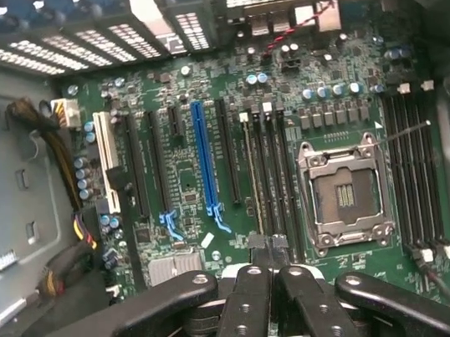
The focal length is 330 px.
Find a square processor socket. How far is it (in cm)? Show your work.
Pixel: (343, 181)
Edge pixels: (338, 149), (352, 242)
Apparent size = √((352 - 338)² + (242 - 149)²) = 94 px
Real size ≈ 8.3 cm
Depth = focal length × real size / apparent size = 330 × 8.3 / 94 = 29.1 cm
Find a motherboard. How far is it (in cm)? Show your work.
Pixel: (304, 140)
Edge pixels: (80, 190), (440, 145)
Apparent size = √((440 - 80)² + (190 - 145)²) = 363 px
Real size ≈ 31.7 cm
Depth = focal length × real size / apparent size = 330 × 31.7 / 363 = 28.8 cm
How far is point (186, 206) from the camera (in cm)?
29.1
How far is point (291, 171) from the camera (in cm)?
28.5
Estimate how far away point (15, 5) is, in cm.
16.8
